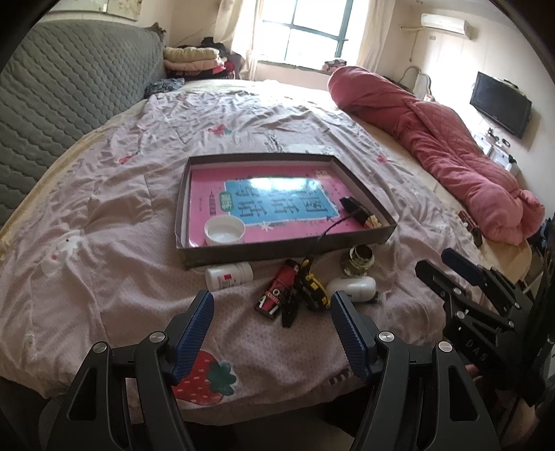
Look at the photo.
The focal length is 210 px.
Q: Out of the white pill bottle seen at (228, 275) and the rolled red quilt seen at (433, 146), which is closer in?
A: white pill bottle
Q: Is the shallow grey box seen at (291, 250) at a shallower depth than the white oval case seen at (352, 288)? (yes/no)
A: No
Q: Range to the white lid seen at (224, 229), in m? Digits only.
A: 0.258
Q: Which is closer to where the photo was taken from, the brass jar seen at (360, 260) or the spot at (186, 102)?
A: brass jar seen at (360, 260)
